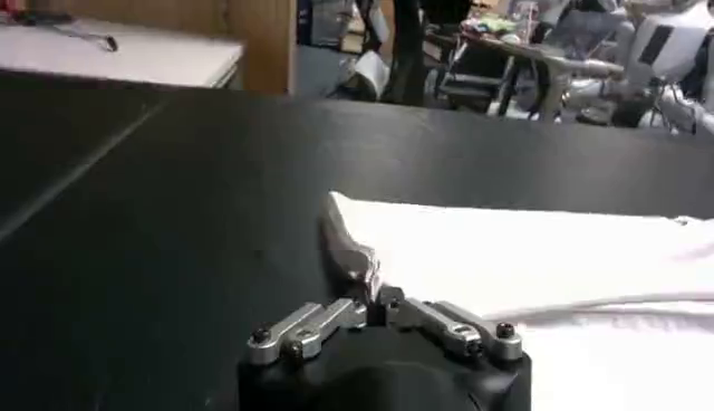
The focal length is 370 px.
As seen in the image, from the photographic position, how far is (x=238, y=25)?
1049 millimetres

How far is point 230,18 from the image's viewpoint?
41.28 inches
